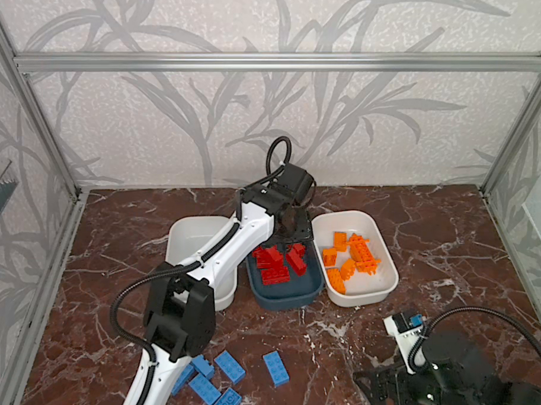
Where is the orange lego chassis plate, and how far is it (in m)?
(361, 254), 1.035 m
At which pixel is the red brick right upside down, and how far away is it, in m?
(272, 275), 1.021 m
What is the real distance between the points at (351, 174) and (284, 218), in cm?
56.7
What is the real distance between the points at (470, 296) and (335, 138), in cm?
51.1
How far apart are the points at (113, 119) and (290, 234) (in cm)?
56.0
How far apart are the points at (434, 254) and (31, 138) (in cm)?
104.0
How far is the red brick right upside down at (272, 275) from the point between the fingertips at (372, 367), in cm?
33.9
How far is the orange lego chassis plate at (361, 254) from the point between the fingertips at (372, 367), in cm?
33.4
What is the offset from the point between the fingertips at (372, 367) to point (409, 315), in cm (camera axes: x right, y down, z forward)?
3.5, -10.9, -8.8
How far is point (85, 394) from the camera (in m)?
0.871
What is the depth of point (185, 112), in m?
1.090
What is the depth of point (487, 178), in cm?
123.5
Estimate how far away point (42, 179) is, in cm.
112.7
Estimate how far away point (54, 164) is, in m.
1.139
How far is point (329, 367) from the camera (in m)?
0.902
